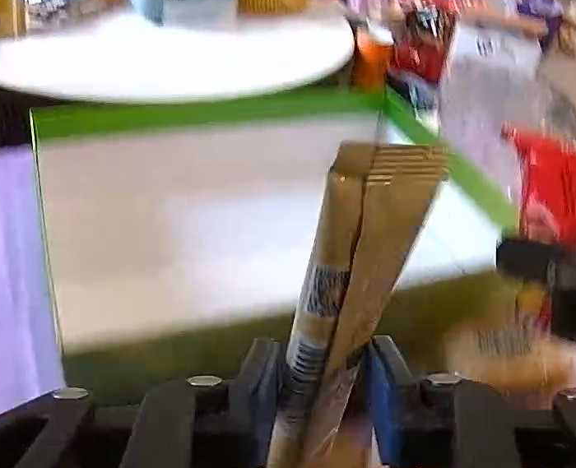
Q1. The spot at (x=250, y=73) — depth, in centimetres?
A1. About 88.3 cm.

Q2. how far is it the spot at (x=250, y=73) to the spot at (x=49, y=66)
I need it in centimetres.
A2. About 29.9 cm.

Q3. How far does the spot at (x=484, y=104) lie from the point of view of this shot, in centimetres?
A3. About 44.1 cm.

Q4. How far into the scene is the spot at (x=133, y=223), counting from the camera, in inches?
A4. About 16.3 in.

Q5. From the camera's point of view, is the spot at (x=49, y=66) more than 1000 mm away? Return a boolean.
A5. False

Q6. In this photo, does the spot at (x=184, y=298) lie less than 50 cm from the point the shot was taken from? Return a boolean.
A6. True

